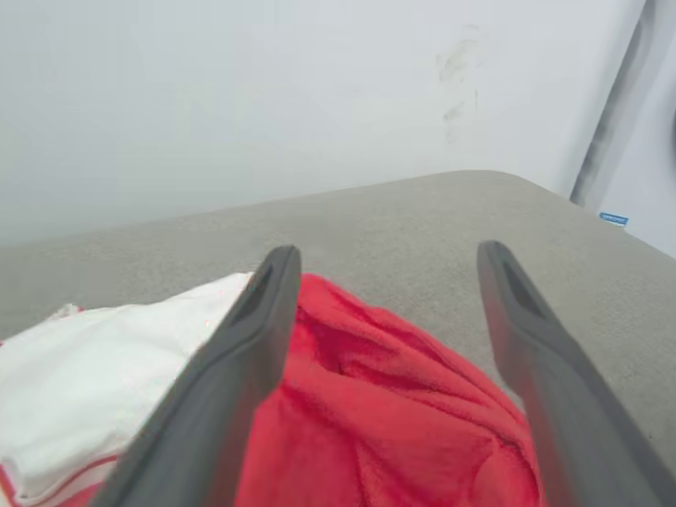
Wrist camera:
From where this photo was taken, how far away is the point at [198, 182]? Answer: About 24.3 inches.
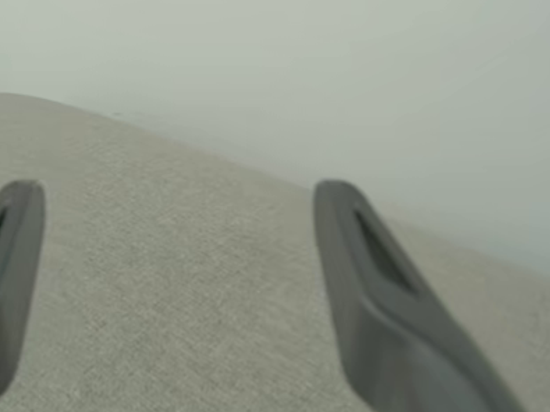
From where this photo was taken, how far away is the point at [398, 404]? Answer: About 3.2 inches.
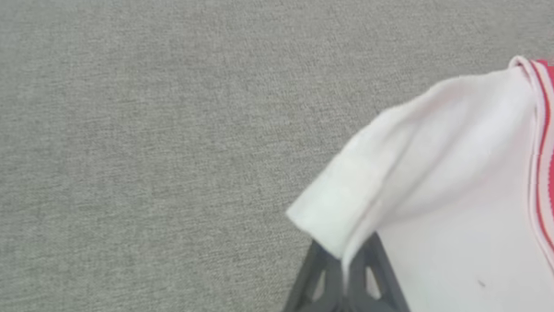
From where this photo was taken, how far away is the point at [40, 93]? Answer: About 9.7 inches.
